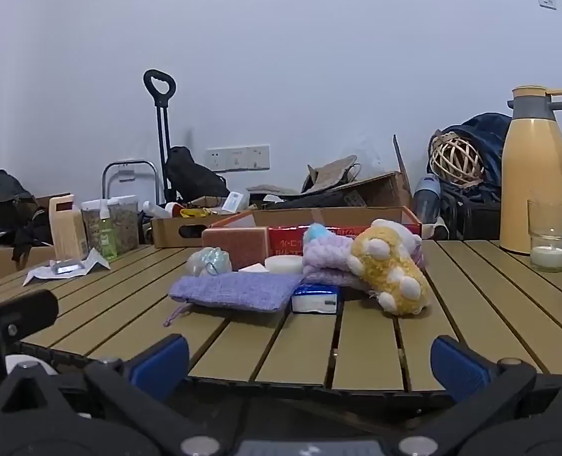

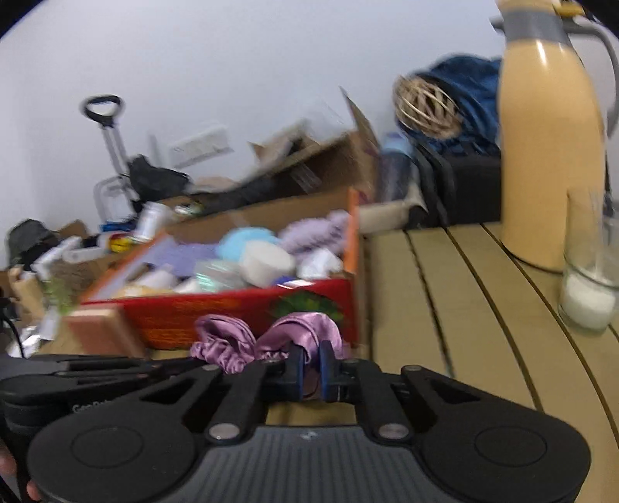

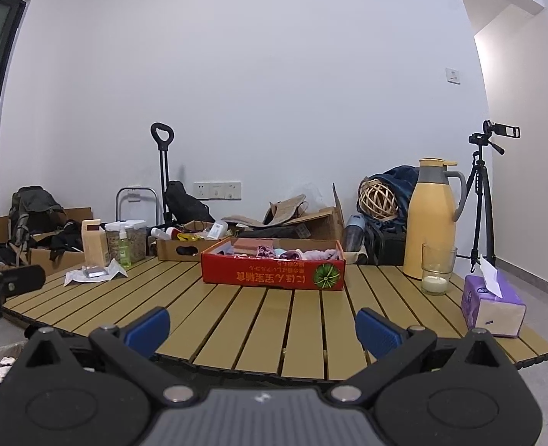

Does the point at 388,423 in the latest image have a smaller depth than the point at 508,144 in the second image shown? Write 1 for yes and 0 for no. 1
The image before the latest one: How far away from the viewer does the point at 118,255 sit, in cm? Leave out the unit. 45.2
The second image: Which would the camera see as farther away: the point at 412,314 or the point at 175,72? point at 175,72
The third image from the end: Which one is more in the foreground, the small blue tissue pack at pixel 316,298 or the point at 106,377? point at 106,377
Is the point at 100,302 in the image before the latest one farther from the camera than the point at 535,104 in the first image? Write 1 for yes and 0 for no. 0
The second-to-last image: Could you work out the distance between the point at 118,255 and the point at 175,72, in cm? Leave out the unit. 78.2
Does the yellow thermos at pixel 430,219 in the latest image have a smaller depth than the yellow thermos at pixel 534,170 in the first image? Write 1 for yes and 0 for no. 0
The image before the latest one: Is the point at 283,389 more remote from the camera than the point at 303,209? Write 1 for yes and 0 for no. 0
